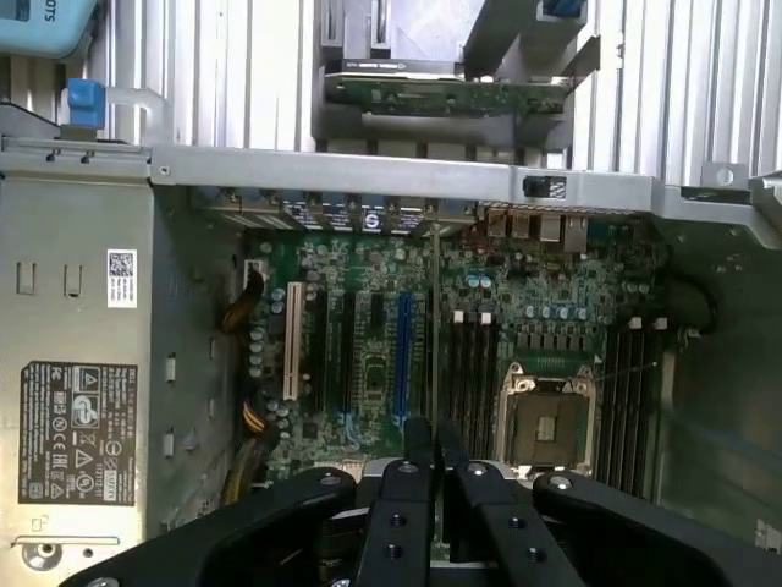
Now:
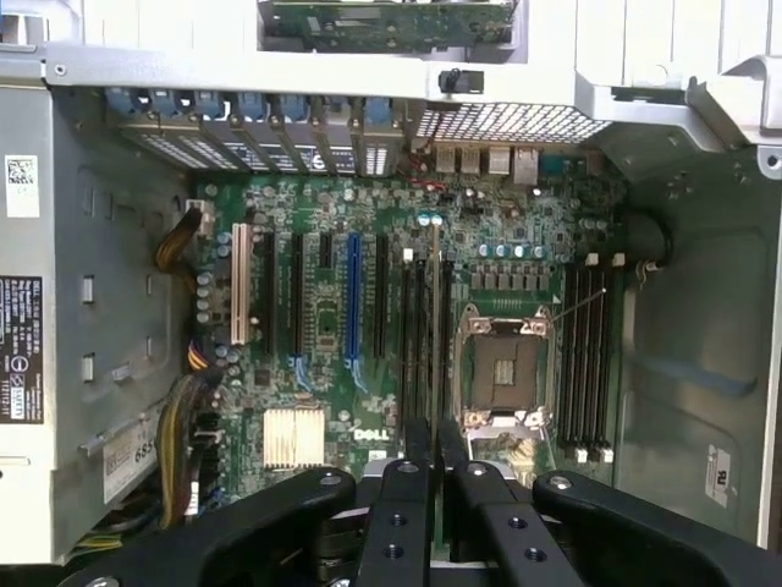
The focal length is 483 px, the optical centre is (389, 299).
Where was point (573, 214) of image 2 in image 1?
[616, 277]
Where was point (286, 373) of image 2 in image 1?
[334, 427]
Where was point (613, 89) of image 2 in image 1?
[683, 189]
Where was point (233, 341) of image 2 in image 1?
[285, 397]
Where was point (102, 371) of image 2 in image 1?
[177, 443]
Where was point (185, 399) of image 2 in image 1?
[249, 463]
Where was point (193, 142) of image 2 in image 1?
[266, 217]
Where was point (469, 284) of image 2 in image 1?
[515, 343]
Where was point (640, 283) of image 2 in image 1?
[681, 346]
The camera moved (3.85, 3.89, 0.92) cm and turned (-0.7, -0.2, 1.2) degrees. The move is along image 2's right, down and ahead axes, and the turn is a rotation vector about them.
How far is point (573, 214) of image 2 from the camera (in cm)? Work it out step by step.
Match in image 1: (616, 277)
Lens distortion: small
Without the rotation = (616, 277) rotated by (0.7, 0.2, -1.2) degrees = (618, 266)
Shift in y = 266 - 214 = 52 px
Pixels from centre = 266 - 299 = -33 px
Depth = (focal length × move down - pixels from centre × move ahead) / shift = (483 × 3.89 - (-33) × 0.92) / 52 = (1878.87 - (-30.36)) / 52 = 1909.23 / 52 = 36.7 cm
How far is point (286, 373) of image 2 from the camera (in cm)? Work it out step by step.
Match in image 1: (334, 427)
Lens distortion: small
Without the rotation = (334, 427) rotated by (0.7, 0.2, -1.2) degrees = (338, 422)
Shift in x = 338 - 286 = 52 px
Pixels from centre = 338 - 389 = -51 px
Depth = (focal length × move right - pixels from centre × move ahead) / shift = (483 × 3.85 - (-51) × 0.92) / 52 = (1859.55 - (-46.92)) / 52 = 1906.47 / 52 = 36.7 cm
